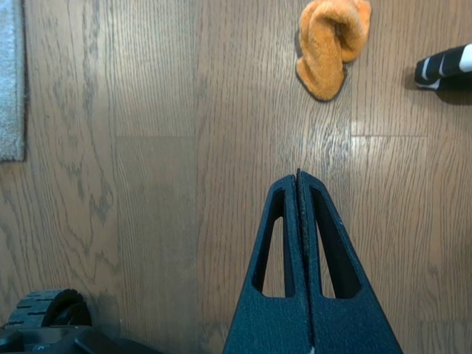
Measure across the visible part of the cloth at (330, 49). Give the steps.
True span ≈ 9.3 cm
Opposite edges: (300, 47), (360, 51)
Span in pixels = √((360 − 300)² + (51 − 47)²) = 60 px
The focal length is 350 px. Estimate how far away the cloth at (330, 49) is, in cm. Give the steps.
Distance from the camera = focal length × true span ÷ span in pixels = 350 × 9.3 ÷ 60 = 54.3 cm
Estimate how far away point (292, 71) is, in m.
0.57
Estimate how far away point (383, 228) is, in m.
0.59
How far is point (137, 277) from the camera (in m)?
0.59
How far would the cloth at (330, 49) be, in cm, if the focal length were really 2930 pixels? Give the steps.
Distance from the camera = focal length × true span ÷ span in pixels = 2930 × 9.3 ÷ 60 = 454.2 cm
